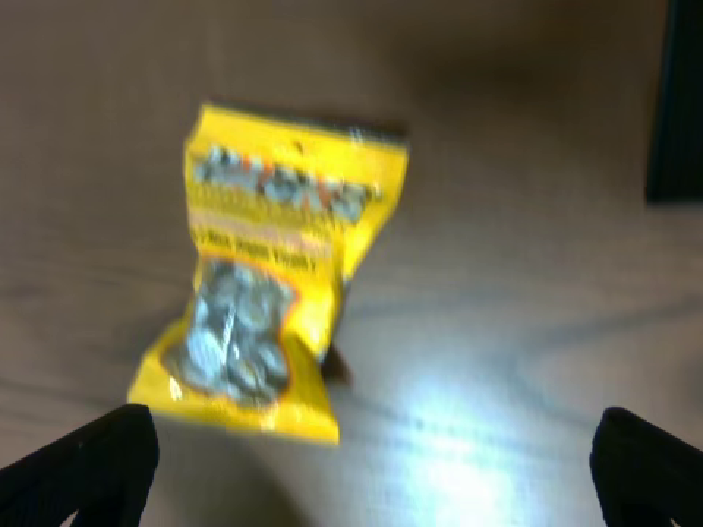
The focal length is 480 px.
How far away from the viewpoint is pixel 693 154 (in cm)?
17.9

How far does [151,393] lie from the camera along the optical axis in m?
0.243

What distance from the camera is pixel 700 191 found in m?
0.172

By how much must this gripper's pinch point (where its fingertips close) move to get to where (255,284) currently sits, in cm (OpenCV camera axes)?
(-4.5, -2.4, 11.9)

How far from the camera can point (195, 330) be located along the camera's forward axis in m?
0.224

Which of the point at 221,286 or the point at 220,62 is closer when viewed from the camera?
the point at 221,286

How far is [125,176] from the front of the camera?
0.272 m

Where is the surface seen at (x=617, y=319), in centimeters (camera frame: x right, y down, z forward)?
(12.9, 2.7, 22.4)

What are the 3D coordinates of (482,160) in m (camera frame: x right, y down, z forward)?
(0.064, -0.050, 0.230)

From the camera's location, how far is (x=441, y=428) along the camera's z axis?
0.816ft

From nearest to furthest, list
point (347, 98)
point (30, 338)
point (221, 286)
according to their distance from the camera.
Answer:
point (221, 286), point (347, 98), point (30, 338)

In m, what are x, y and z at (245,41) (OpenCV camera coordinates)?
(-0.055, -0.115, 0.249)

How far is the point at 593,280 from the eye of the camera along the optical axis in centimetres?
22.5

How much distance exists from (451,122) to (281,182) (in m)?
0.088

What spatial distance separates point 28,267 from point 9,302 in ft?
0.089

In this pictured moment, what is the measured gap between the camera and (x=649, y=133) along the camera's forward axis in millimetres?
213

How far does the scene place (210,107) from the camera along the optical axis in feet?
0.828

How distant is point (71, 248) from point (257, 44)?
0.160 m

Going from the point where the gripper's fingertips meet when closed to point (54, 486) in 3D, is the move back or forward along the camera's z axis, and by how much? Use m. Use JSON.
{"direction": "back", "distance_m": 0.023}

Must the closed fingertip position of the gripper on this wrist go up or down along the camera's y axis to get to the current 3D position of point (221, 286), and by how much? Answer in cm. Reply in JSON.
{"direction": "up", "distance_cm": 2.4}

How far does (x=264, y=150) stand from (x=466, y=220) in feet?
0.344

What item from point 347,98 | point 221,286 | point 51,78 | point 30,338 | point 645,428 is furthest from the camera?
point 30,338

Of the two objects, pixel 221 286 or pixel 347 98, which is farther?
pixel 347 98

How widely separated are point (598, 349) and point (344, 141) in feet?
0.521

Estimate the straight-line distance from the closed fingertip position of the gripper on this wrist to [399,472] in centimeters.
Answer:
18.1

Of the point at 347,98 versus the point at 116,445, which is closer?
the point at 116,445

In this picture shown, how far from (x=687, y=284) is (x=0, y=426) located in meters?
0.406
